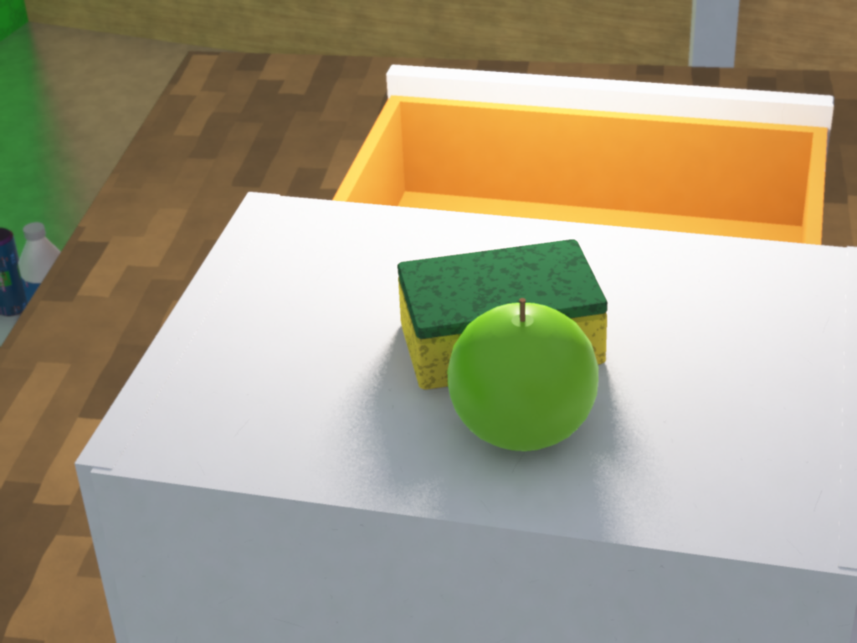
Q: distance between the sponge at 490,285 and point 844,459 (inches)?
6.7 in
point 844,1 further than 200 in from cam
no
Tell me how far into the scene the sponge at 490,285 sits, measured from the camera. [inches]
26.7 in
